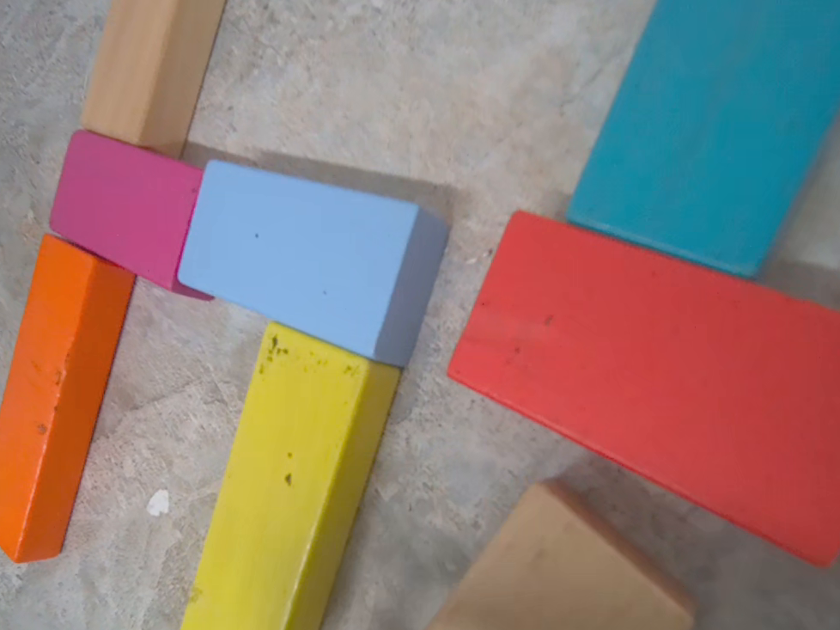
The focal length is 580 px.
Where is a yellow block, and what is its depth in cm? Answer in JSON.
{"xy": [321, 396], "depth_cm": 11.8}
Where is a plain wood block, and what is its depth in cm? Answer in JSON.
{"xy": [562, 618], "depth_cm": 9.2}
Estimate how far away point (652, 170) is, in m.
0.09
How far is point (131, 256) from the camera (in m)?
0.15
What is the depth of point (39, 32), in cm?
21.1
